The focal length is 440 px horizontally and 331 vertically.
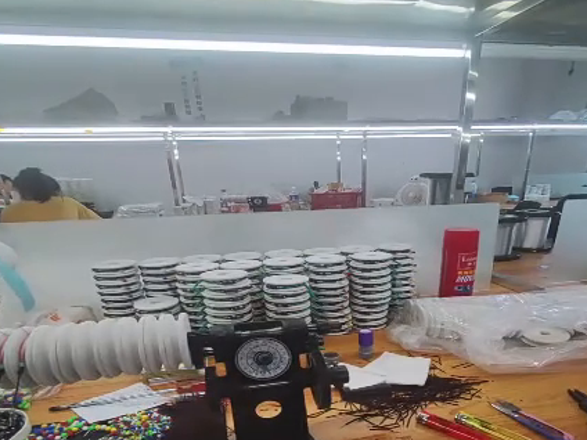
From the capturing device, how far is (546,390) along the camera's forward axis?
0.47 meters

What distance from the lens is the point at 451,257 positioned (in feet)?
2.71

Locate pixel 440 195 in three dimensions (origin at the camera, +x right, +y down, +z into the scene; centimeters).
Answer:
(44.9, -8.6, 135.8)

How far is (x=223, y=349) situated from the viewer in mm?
391

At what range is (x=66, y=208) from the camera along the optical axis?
229.5 centimetres

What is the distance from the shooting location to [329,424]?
1.385ft

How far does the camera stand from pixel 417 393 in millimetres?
478

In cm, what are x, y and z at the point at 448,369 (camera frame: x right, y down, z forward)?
(21.5, 27.3, 54.7)

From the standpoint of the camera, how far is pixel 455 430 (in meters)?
0.39

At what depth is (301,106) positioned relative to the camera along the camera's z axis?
3.11 metres

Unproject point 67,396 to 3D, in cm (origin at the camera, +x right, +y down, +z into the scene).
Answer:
(-29.0, 30.0, 52.0)

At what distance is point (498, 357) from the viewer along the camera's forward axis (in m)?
0.51
